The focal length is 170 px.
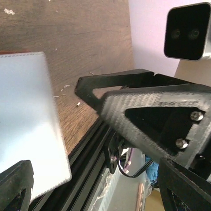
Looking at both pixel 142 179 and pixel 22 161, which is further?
pixel 142 179

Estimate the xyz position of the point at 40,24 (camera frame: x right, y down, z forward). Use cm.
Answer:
(-6.3, -7.9, 16.4)

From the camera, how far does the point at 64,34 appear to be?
20.2cm

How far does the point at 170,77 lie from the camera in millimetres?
152

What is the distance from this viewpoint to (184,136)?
112 mm

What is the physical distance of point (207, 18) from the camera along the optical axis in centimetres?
12.6

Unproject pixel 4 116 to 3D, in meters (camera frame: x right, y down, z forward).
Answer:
(-0.065, 0.007, 0.108)

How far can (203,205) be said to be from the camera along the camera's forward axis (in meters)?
0.060

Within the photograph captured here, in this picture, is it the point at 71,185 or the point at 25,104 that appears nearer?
the point at 25,104

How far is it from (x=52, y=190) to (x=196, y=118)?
166 mm

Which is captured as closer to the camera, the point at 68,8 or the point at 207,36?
the point at 207,36

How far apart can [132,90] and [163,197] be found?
60mm

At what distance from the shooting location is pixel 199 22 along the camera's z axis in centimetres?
13.1

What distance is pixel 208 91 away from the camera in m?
0.104

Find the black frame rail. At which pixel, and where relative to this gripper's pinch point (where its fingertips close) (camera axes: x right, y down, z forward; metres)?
[84, 154], offset (-0.026, 0.036, 0.156)

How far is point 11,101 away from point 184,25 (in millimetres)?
142

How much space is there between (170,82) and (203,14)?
53 mm

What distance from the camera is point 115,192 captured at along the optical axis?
369 millimetres
